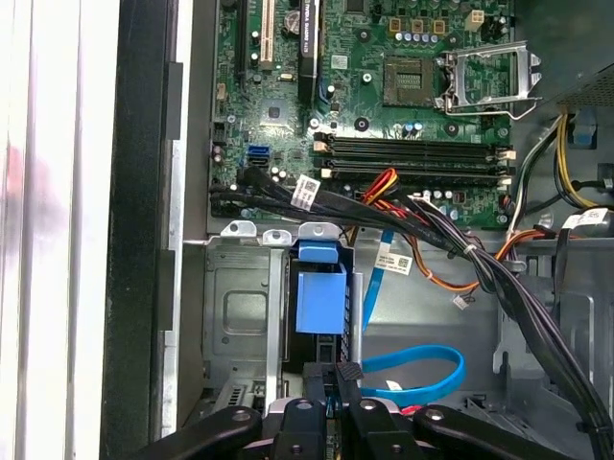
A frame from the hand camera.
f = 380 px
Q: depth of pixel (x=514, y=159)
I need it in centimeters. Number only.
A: 32.0
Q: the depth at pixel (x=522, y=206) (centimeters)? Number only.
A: 30.5
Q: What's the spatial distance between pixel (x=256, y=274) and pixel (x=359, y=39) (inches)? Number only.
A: 8.3
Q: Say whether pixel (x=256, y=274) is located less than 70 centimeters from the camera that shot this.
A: yep
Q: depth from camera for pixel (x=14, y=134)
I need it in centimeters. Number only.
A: 31.4
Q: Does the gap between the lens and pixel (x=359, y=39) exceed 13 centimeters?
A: yep
